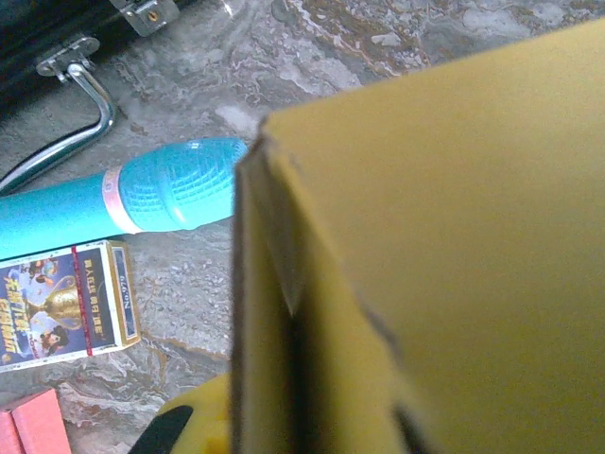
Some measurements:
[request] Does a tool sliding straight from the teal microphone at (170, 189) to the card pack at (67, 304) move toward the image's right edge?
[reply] no
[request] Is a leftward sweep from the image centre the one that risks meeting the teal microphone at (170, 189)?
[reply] yes
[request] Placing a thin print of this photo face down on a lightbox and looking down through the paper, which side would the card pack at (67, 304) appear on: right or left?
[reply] right
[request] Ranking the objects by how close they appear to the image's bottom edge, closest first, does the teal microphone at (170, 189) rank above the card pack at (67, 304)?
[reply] no
